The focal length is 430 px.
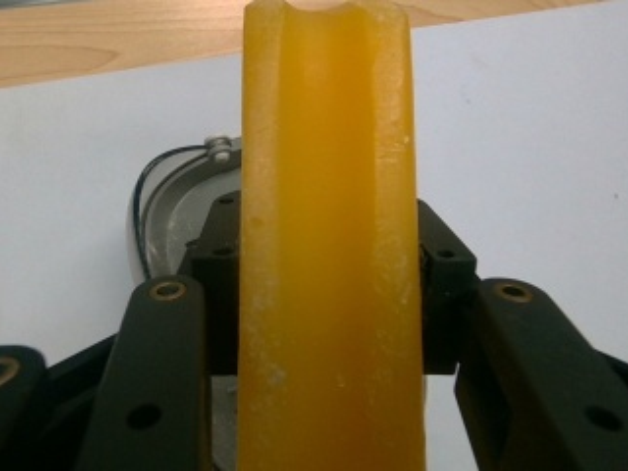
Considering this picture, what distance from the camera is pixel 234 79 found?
8.53 inches

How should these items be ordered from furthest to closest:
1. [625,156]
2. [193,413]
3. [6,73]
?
[625,156]
[6,73]
[193,413]

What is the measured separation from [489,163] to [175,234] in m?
0.17

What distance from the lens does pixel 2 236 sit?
0.17 m

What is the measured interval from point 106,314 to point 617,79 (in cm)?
32.9

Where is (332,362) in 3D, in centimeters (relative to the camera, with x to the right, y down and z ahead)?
(0.3, 2.1, 7.2)

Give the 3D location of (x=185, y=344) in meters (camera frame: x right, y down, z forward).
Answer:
(-0.019, 0.016, 0.063)

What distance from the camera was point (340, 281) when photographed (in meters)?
0.07

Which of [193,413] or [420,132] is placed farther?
[420,132]

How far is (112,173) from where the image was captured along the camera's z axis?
188 millimetres

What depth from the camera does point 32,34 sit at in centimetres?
21.5

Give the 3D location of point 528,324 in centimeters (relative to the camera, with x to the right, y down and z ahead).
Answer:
(3.4, 1.4, 7.0)

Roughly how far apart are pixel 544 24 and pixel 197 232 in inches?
10.48

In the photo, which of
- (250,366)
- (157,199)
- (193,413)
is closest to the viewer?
(193,413)

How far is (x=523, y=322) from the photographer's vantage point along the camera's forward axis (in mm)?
70

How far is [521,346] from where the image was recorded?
0.212 feet

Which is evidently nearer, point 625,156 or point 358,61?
point 358,61

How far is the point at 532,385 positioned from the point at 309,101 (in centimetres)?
5.8

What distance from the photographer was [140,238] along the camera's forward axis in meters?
0.15

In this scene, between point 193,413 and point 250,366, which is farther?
point 250,366

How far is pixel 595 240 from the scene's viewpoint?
24.1 centimetres
